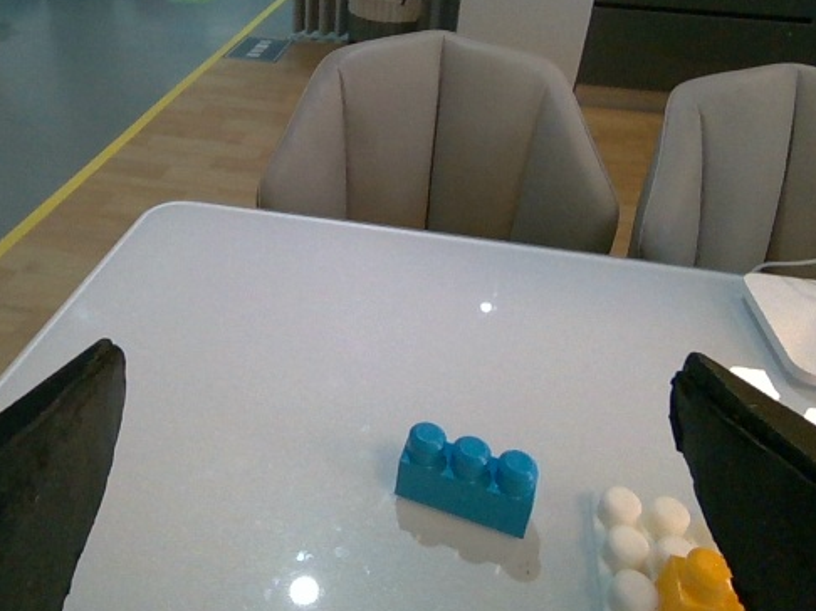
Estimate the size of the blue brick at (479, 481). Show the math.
Real span ≈ 9.1 cm
Endpoints: (401, 455), (533, 499)
Span in the image = √((533 - 401)² + (499 - 455)²) = 139 px
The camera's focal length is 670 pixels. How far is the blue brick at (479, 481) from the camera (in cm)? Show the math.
Depth = focal length × real span / span in the image = 670 × 9.1 / 139 = 43.9 cm
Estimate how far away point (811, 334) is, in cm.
65.4
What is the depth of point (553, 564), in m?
0.446
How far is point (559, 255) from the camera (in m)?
0.807
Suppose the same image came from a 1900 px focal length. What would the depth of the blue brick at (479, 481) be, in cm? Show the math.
Depth = focal length × real span / span in the image = 1900 × 9.1 / 139 = 124.4 cm
